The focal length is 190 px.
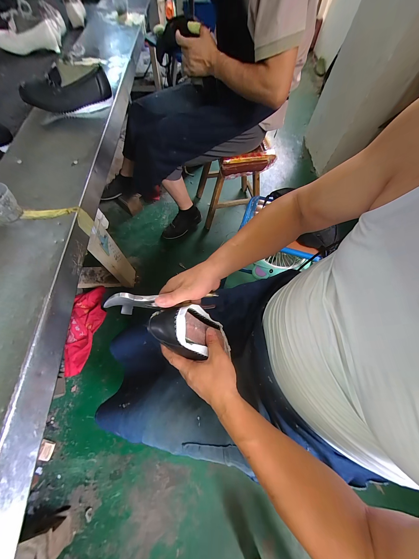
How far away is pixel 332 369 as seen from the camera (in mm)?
254

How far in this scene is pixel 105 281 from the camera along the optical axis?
999 mm

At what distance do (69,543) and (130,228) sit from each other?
1.356m

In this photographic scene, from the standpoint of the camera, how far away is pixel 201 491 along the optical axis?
73.6 cm

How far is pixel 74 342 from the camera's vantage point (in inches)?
36.65

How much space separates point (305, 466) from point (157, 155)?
1.013 meters

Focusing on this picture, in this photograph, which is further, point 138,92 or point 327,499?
point 138,92

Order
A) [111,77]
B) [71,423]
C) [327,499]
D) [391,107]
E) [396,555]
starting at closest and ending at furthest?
[396,555], [327,499], [111,77], [71,423], [391,107]

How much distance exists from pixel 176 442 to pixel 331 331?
14.47 inches

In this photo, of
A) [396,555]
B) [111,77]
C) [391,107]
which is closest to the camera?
[396,555]

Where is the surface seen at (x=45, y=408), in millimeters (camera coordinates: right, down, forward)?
(-248, 195, 294)

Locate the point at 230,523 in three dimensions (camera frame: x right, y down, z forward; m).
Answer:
(0.077, 0.886, 0.707)

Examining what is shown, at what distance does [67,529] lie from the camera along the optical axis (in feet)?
2.221

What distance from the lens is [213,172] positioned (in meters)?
1.225

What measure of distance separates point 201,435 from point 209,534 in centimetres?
67.7

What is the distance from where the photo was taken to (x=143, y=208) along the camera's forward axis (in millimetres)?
1340

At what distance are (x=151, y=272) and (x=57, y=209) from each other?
738mm

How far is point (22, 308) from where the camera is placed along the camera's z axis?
324mm

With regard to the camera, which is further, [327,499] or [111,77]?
[111,77]

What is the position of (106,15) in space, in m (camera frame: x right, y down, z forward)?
(-0.459, -1.178, 0.869)

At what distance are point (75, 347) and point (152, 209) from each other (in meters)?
0.919

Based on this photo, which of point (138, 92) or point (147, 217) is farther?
point (138, 92)

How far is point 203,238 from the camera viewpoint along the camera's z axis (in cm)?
124.4
